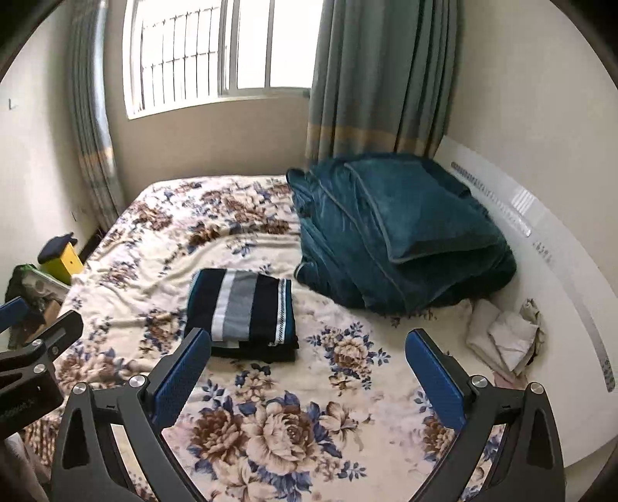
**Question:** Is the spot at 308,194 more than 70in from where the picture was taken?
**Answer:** no

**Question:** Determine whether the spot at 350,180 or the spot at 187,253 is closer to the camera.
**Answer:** spot at 187,253

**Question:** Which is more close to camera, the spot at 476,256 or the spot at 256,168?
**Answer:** spot at 476,256

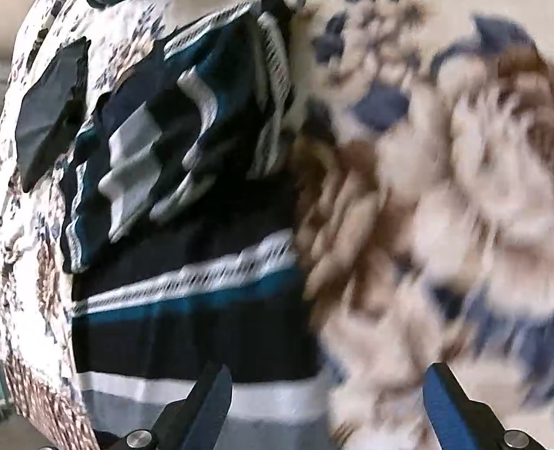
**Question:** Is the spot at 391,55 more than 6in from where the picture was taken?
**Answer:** yes

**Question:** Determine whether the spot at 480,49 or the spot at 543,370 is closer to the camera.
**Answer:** spot at 543,370

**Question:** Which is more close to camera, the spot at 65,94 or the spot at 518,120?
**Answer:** spot at 518,120

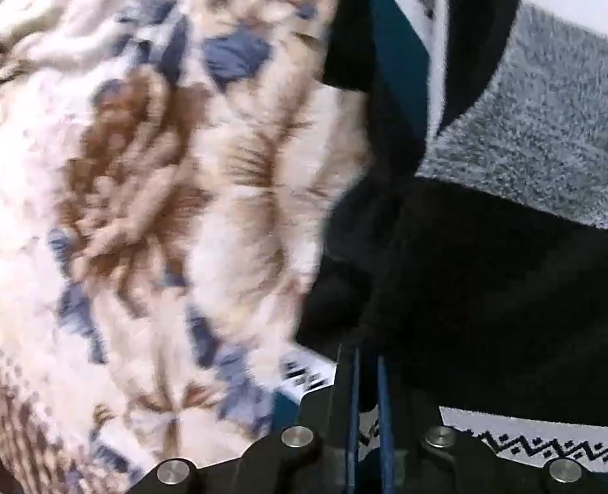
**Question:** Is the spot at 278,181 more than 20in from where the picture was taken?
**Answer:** no

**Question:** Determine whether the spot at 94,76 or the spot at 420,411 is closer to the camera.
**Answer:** spot at 420,411

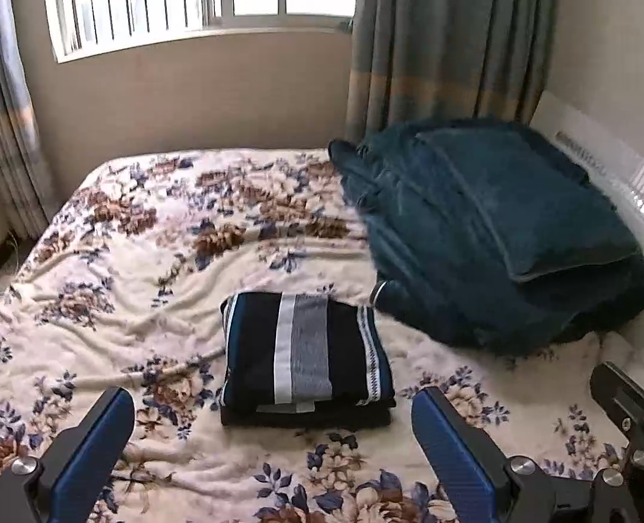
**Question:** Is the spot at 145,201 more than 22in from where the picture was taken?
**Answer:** yes

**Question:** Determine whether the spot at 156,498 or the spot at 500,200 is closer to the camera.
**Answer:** spot at 156,498

